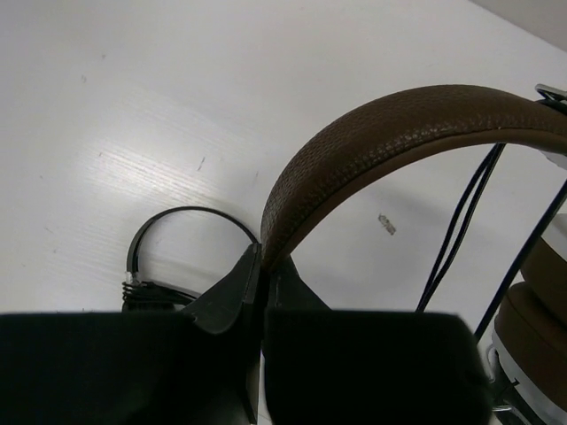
nearer to lens (the headband at (381, 133) / the surface at (521, 311)) = headband at (381, 133)
the surface at (362, 143)-the surface at (119, 209) closer to camera = surface at (362, 143)
Euclidean distance the surface at (12, 159) to the headband at (381, 133) (meters) = 0.416
the surface at (70, 186) camera depth (meters) = 0.376
dist the surface at (119, 209) to the surface at (521, 311) (meters) = 0.373
dist the surface at (362, 143) to the surface at (70, 186) (meters) = 0.378
the surface at (12, 125) distance to camera (meters) = 0.364
